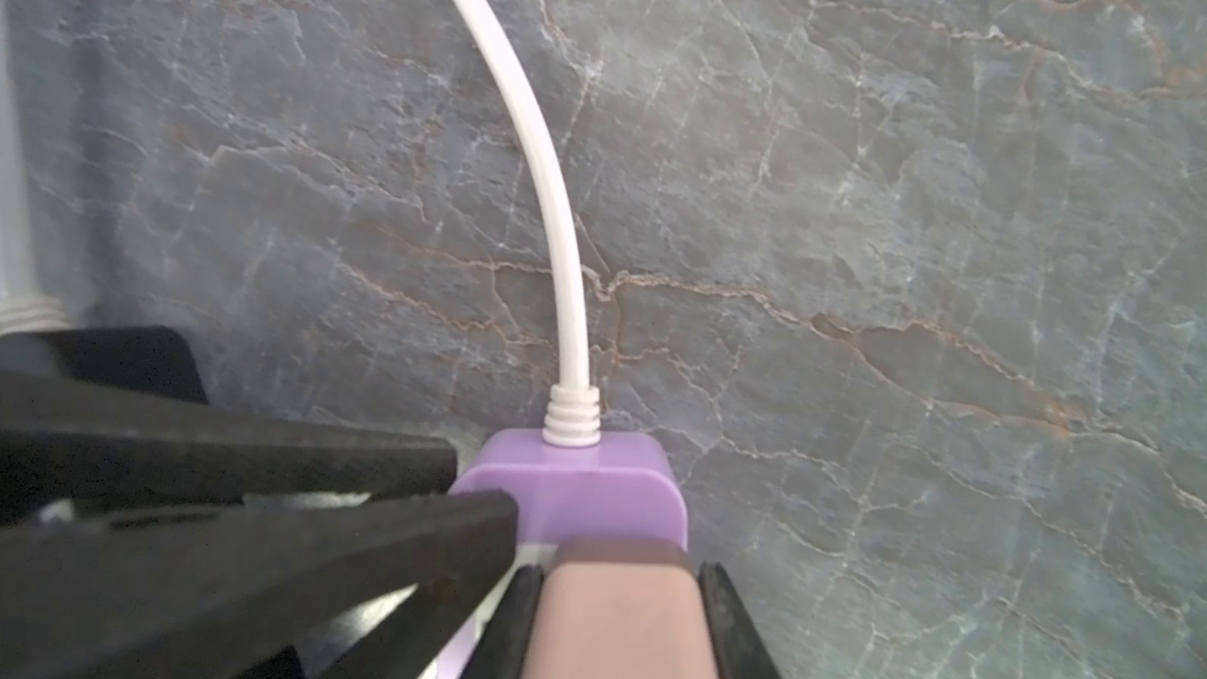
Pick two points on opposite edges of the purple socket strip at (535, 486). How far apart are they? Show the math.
Physical size ≈ 4.5 cm
Opposite edges: (455, 483), (679, 492)
Size in the image = √((679 − 455)² + (492 − 483)²) = 224 px
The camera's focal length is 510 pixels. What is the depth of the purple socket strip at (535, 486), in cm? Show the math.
Depth = focal length × physical size ÷ size in the image = 510 × 4.5 ÷ 224 = 10.2 cm
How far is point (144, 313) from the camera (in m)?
0.130
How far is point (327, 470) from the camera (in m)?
0.089
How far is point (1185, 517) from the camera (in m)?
0.135
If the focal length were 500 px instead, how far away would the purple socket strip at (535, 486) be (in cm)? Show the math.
Depth = focal length × physical size ÷ size in the image = 500 × 4.5 ÷ 224 = 10.0 cm
